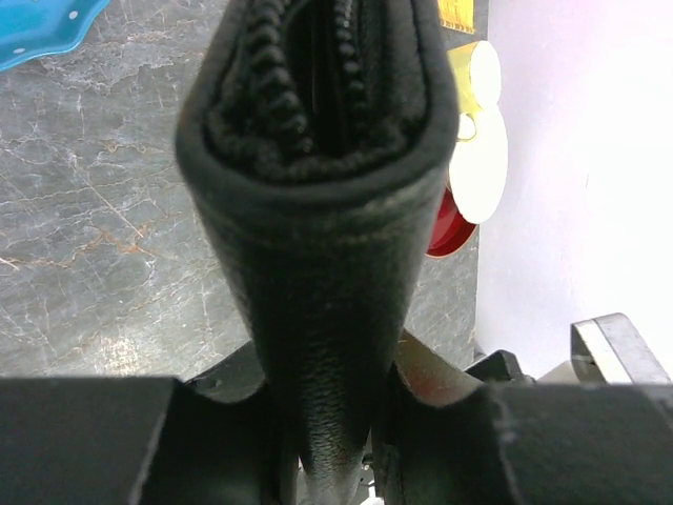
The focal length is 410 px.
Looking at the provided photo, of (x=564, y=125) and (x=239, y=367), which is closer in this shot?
(x=239, y=367)

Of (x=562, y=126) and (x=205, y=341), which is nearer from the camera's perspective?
(x=205, y=341)

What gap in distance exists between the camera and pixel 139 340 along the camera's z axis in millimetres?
360

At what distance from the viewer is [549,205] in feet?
2.40

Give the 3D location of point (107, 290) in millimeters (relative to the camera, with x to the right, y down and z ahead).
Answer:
(-194, 30, 337)

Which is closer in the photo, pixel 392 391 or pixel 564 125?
pixel 392 391

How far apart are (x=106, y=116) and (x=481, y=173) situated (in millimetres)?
567

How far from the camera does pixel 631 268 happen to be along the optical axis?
659mm

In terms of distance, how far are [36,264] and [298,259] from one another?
1.117ft

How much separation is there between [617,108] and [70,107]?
73.5 centimetres

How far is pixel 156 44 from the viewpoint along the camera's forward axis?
0.34 m

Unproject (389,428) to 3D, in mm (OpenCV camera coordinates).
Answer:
(9, 33, 78)

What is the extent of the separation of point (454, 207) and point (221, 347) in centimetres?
45.2

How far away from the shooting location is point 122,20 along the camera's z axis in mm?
323

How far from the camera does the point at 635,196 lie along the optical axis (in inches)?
25.38

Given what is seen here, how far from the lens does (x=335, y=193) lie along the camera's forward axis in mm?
41

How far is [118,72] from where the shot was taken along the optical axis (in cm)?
32.5

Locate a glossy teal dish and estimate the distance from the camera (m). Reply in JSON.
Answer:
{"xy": [37, 26], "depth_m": 0.279}
